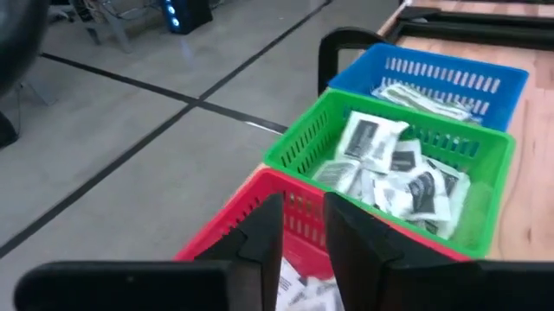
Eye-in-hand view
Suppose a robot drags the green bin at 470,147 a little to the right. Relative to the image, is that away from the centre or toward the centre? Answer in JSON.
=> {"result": "away from the centre"}
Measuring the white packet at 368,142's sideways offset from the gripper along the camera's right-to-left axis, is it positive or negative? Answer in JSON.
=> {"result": "negative"}
